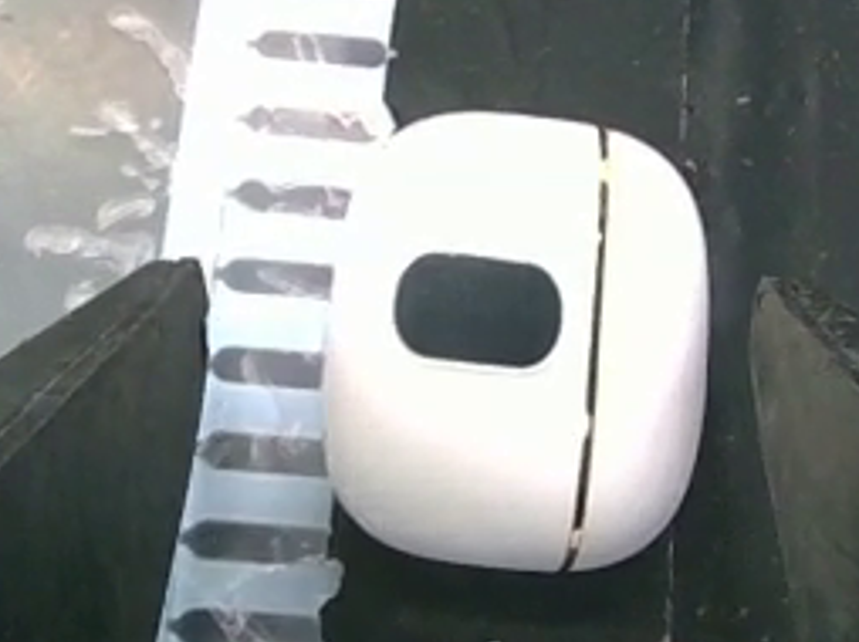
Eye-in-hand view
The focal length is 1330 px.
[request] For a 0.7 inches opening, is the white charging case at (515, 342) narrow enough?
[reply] no
